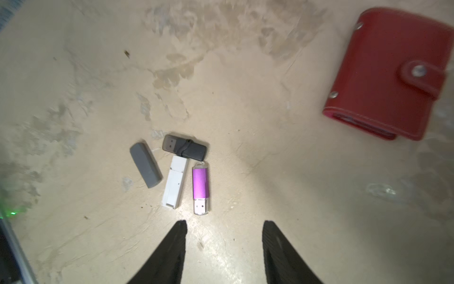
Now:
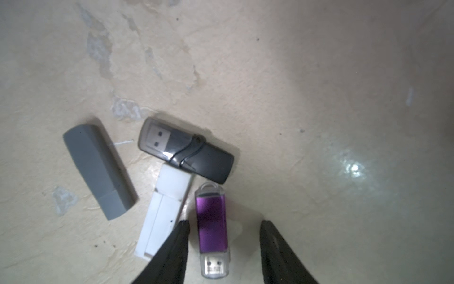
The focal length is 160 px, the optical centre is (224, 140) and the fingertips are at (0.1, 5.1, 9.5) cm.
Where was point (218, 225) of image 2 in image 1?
[201, 182]
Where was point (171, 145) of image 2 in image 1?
[176, 145]
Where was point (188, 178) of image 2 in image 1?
[185, 160]
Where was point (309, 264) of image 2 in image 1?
[255, 203]
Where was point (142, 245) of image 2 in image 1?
[165, 198]
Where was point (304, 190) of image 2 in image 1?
[245, 160]
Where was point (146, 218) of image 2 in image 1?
[166, 184]
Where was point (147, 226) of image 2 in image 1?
[167, 188]
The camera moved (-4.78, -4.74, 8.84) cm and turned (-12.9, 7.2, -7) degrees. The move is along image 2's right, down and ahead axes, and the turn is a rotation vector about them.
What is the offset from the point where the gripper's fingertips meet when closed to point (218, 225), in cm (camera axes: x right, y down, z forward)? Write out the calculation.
Match in image 1: (201, 182)
Lens distortion: small
With the camera's turn undone = (201, 182) rotated by (12.9, -7.2, 7) degrees = (178, 141)
Shift in y = 141 − 225 = -84 px
Pixels from centre = 141 − 140 = 1 px
Depth = (focal length × move down − pixels from centre × move ahead) ÷ shift = (160 × (-4.74) − 1 × 8.84) ÷ (-84) = (-758.4 − 8.84) ÷ (-84) = -767.24 ÷ (-84) = 9.1 cm
Right of the camera ≈ -0.4 cm
Down from the camera ≈ 4.5 cm
Offset = (right, down, depth) − fingertips = (-0.4, 4.5, 9.1) − (0.1, 5.1, 9.5) = (-0.5, -0.6, -0.4) cm
Between the fingers? yes
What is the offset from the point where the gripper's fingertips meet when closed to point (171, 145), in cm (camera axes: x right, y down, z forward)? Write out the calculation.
Match in image 1: (176, 145)
Lens distortion: small
With the camera's turn undone = (176, 145) rotated by (12.9, -7.2, 7) degrees = (154, 100)
Shift in y = 100 − 145 = -45 px
Pixels from centre = 100 − 140 = -40 px
Depth = (focal length × move down − pixels from centre × move ahead) ÷ shift = (160 × (-4.74) − (-40) × 8.84) ÷ (-45) = (-758.4 − (-353.6)) ÷ (-45) = -404.8 ÷ (-45) = 9.0 cm
Right of the camera = (x − centre x) × depth ÷ focal length = (171 − 224) × 9.0 ÷ 160 = -3.0 cm
Down from the camera = (y − centre y) × depth ÷ focal length = (145 − 140) × 9.0 ÷ 160 = 0.3 cm
Offset = (right, down, depth) − fingertips = (-3.0, 0.3, 9.0) − (0.1, 5.1, 9.5) = (-3.1, -4.8, -0.5) cm
Between the fingers? no
